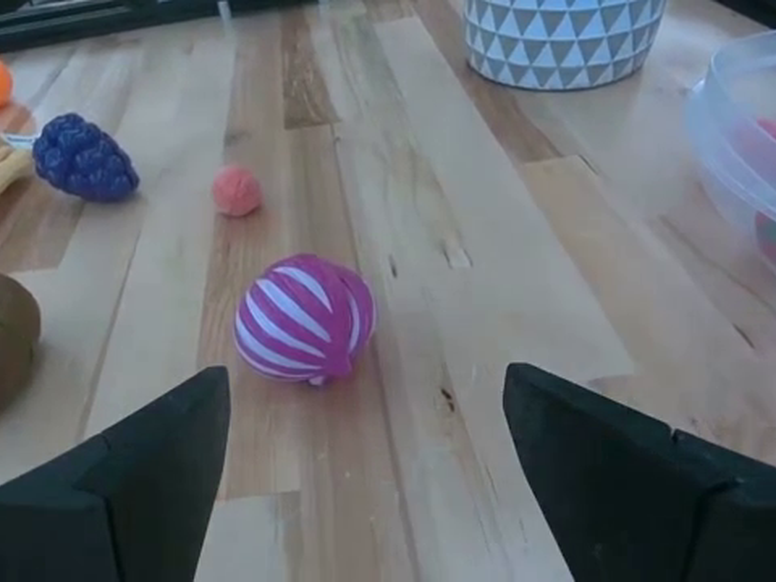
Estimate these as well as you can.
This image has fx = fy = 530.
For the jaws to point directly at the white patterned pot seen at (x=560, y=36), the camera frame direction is up.
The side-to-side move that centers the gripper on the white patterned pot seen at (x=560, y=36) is 0.14 meters right.
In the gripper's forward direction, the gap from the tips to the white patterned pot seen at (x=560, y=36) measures 0.27 meters.
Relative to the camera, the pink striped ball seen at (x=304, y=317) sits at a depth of 0.18 meters.
